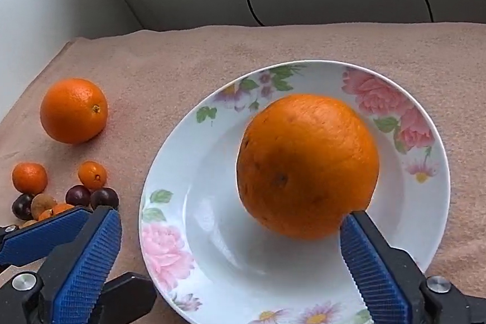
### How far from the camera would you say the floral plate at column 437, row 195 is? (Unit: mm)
142 mm.

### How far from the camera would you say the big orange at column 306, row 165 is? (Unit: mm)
146 mm.

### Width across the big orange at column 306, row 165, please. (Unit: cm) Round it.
7 cm.

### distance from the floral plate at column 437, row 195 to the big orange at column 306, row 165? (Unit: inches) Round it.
3 in.

